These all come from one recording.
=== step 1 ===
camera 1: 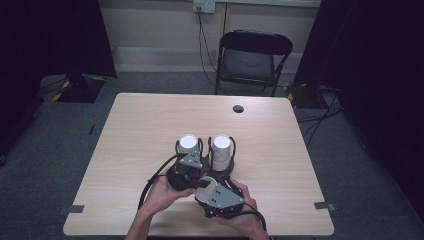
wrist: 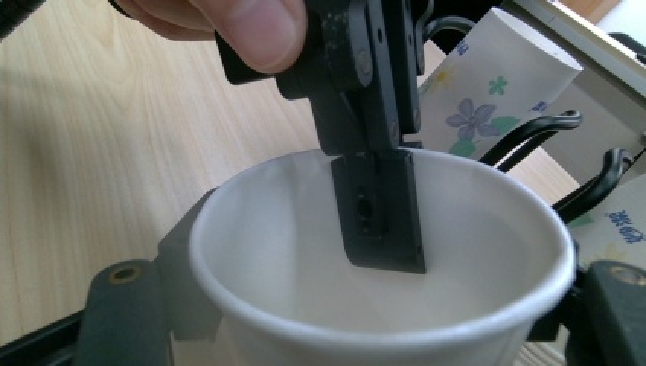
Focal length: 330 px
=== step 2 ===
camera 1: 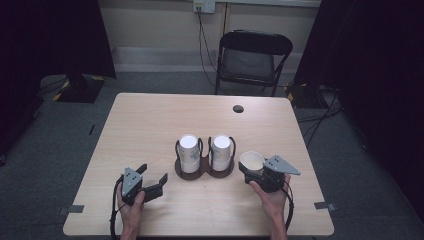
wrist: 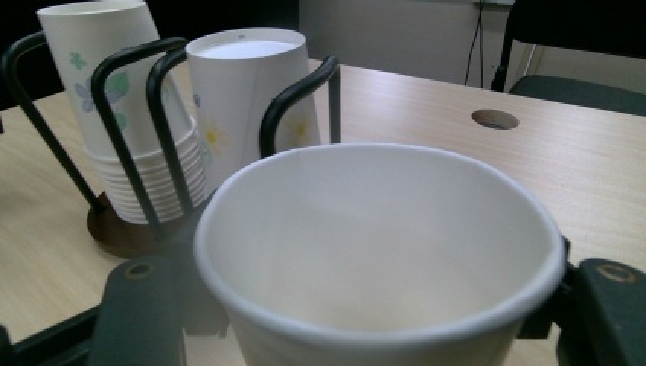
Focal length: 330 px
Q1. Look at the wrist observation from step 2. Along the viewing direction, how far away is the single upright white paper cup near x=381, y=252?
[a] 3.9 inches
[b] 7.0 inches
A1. a

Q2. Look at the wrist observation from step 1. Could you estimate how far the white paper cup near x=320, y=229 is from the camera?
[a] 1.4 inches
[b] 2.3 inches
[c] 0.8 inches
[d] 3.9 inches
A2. d

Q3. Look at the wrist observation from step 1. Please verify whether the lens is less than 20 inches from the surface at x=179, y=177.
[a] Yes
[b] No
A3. a

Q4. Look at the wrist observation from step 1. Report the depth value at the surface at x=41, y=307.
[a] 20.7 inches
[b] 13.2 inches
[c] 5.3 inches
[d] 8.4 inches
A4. c

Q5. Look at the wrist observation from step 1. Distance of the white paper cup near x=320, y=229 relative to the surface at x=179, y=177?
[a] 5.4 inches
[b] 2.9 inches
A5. a

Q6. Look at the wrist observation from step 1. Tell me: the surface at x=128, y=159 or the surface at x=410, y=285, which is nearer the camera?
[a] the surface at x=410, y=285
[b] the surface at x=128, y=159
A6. a

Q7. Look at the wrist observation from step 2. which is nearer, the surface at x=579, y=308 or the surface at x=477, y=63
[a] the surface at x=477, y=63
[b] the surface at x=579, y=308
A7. b

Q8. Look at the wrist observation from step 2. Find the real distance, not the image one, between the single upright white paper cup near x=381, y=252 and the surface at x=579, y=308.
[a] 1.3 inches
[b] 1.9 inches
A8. b

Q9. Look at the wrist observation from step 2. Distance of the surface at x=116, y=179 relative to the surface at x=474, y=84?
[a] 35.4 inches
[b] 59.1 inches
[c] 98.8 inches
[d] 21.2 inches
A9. b

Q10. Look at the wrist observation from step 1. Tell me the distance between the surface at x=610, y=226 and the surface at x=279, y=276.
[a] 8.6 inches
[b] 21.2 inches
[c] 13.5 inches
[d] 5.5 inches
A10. d

